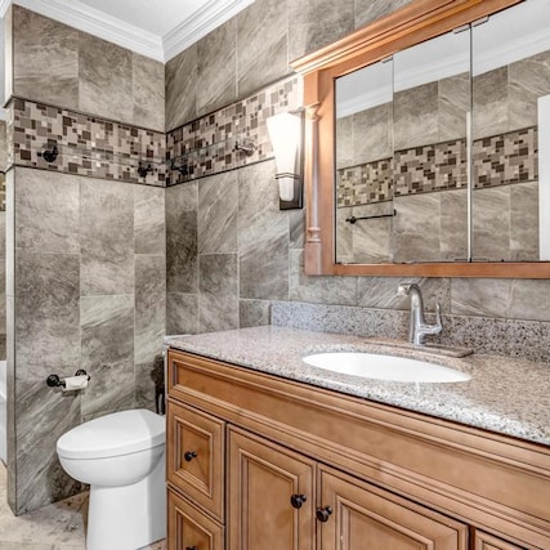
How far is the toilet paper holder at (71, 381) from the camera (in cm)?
203.5
